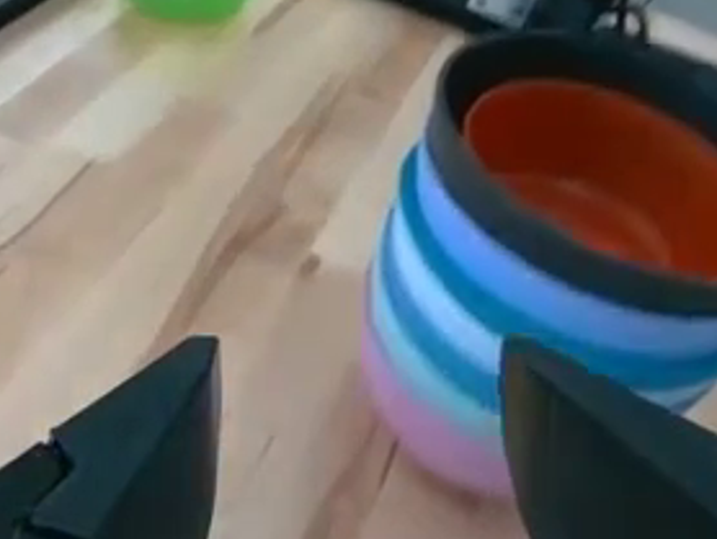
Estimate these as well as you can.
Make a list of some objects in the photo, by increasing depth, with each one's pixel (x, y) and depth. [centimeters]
- light blue bowl: [426, 385], 33.3 cm
- pink bowl: [460, 460], 34.5 cm

